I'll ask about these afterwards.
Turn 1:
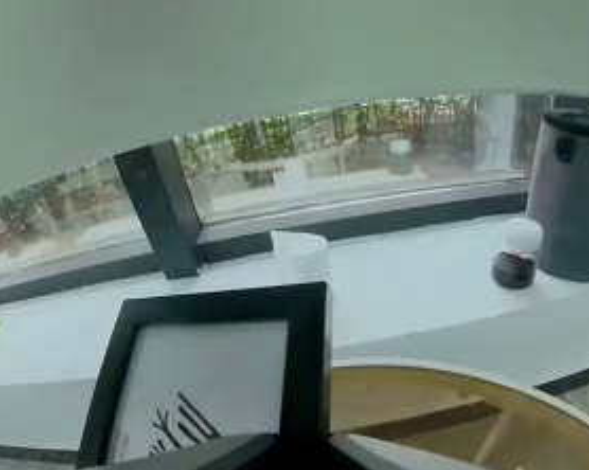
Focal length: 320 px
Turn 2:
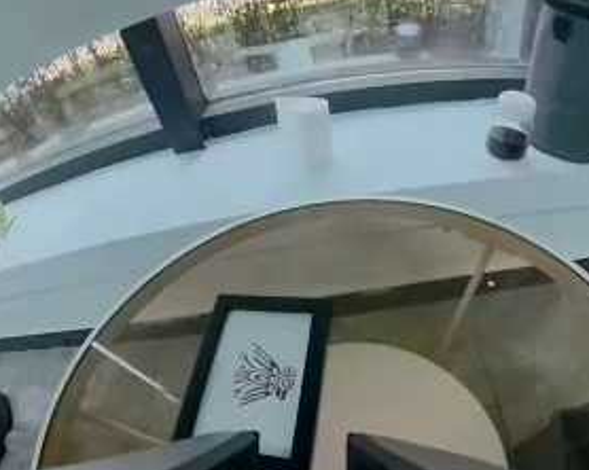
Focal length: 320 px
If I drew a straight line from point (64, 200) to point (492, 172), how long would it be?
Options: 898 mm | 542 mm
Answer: 898 mm
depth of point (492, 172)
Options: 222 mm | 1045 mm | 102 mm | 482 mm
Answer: 482 mm
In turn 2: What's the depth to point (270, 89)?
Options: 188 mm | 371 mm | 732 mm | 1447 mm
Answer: 732 mm
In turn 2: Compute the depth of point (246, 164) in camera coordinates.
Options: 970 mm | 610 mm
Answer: 610 mm
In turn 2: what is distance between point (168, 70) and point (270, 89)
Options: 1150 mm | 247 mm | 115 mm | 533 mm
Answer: 247 mm
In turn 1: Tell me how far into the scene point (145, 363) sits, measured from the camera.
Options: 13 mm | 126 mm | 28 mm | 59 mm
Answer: 126 mm
